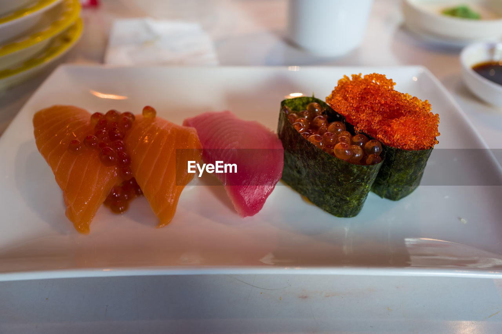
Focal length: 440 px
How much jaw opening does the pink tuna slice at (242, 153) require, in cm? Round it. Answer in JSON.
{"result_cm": 4}
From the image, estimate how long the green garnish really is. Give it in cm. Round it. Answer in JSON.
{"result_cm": 3}
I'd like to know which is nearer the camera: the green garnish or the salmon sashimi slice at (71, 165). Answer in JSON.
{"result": "salmon sashimi slice"}
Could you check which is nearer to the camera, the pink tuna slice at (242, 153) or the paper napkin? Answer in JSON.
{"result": "pink tuna slice"}
